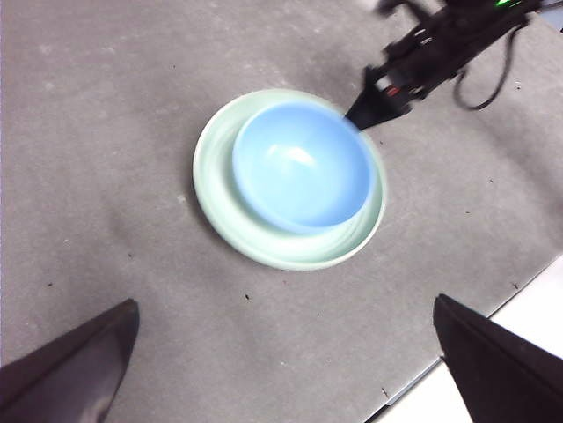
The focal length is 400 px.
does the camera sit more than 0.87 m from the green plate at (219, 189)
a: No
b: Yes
a: No
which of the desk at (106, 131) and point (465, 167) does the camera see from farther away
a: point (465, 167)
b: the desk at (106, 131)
a: point (465, 167)
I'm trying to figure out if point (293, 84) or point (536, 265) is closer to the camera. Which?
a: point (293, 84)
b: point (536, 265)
b: point (536, 265)
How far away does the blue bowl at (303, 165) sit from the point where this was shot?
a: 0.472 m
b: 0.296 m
a: 0.472 m
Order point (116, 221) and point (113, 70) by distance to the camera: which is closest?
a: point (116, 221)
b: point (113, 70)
a: point (116, 221)
